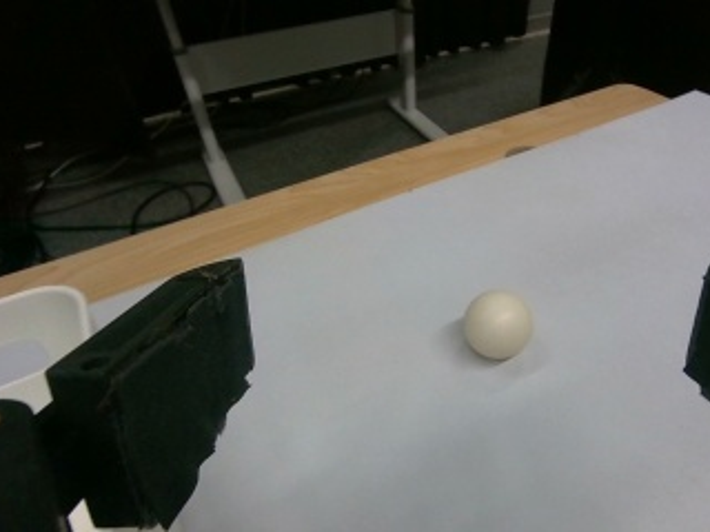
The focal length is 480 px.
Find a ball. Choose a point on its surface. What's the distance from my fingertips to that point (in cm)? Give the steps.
Where the fingertips would meet: pixel (467, 299), depth ≈ 11.4 cm
Ball: pixel (498, 324), depth ≈ 26.6 cm
Forward = object depth − fingertip depth = 26.6 − 11.4 = 15.2 cm
Right of the fingertips ≈ 3.0 cm
Down from the fingertips ≈ 2.4 cm
Total distance = √(forward² + right² + down²) = √(15.2² + 3.0² + 2.4²) = 15.7 cm
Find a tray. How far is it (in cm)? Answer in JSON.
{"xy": [12, 333], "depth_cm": 20.5}
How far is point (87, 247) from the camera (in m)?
1.366
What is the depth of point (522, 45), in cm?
252.5
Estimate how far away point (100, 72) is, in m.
1.325
